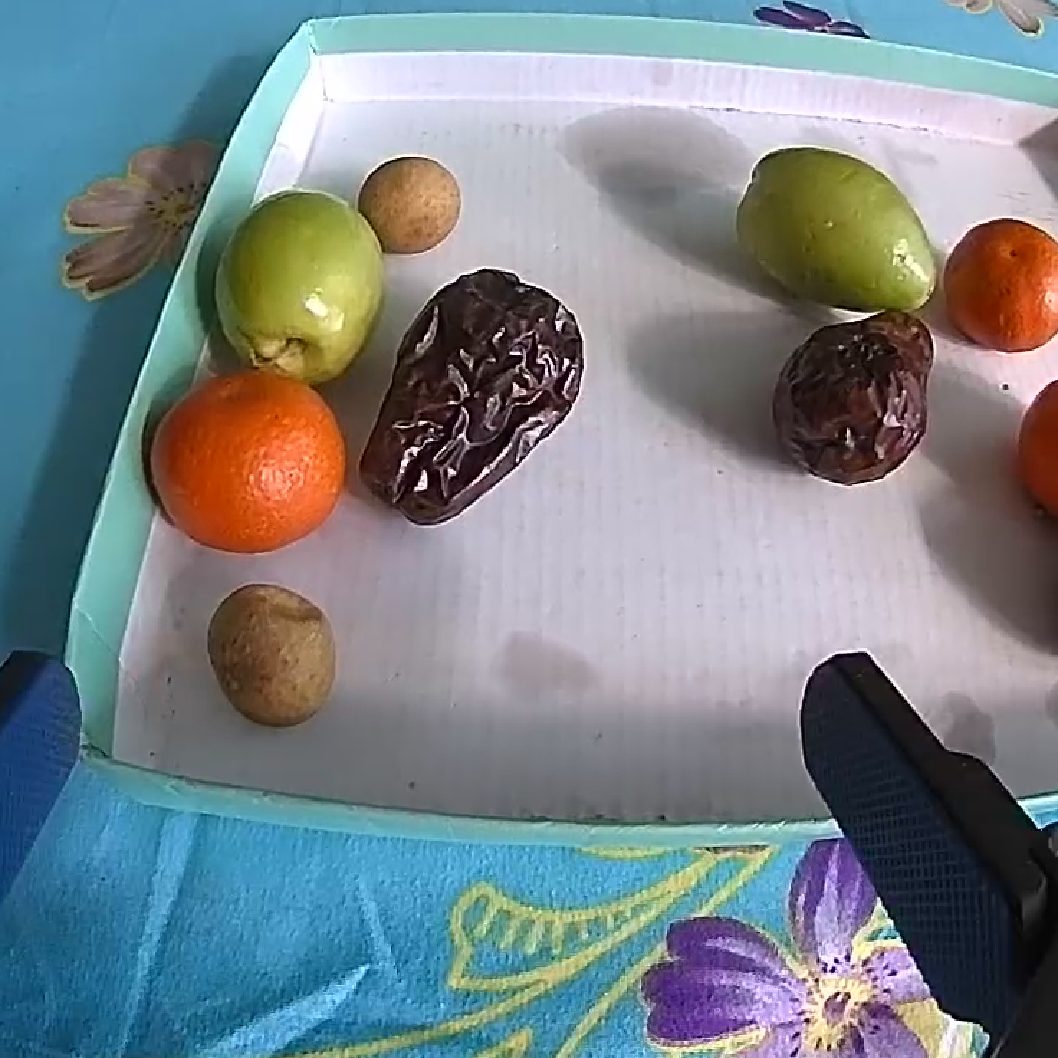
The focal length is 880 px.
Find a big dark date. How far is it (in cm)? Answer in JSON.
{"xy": [490, 360], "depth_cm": 17.5}
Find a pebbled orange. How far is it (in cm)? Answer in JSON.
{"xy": [250, 450], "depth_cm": 16.4}
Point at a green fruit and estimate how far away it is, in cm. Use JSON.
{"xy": [825, 223], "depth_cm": 19.2}
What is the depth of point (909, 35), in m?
0.305
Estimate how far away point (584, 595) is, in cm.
17.5
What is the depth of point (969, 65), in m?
0.244
